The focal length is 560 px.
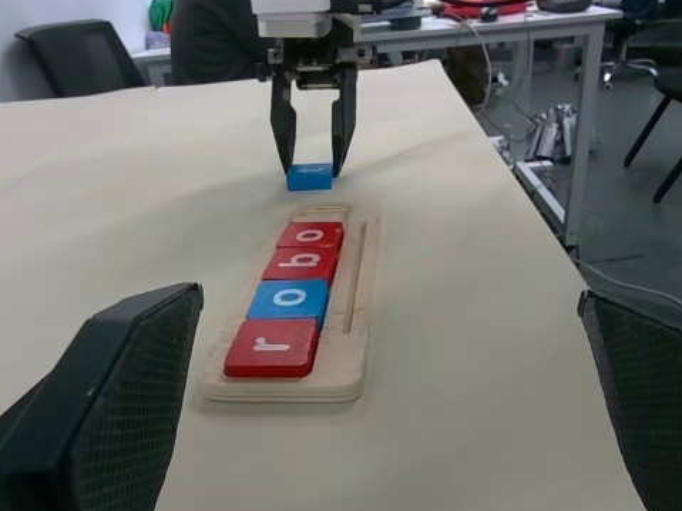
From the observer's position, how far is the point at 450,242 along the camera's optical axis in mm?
318

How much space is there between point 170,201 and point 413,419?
29.0 cm

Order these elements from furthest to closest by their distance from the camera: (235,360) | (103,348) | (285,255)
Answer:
(285,255)
(235,360)
(103,348)

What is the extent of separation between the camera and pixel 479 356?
0.739 feet

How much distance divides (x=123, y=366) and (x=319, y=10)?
1.102 feet

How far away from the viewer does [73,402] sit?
0.198 ft

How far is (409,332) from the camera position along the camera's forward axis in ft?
0.81

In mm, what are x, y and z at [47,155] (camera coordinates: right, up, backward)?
(-300, 102, -573)

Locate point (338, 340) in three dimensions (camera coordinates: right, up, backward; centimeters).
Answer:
(-0.1, -3.6, -23.1)

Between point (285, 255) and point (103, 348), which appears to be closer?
point (103, 348)

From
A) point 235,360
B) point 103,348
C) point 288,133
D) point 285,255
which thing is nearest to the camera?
point 103,348

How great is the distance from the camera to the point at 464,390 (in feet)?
0.68

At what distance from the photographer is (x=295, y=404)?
20.9cm

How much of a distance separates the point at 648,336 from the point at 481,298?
18.7cm

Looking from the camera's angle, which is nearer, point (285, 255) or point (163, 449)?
point (163, 449)

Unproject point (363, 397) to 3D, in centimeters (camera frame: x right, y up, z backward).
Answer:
(0.9, -5.5, -21.1)

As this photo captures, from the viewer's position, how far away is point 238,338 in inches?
8.98

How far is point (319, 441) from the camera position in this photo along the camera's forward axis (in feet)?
0.63

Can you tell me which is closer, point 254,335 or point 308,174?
point 254,335

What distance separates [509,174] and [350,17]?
15.7cm

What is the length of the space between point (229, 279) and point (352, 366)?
114mm

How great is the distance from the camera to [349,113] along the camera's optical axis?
406 mm

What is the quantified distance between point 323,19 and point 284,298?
0.20m
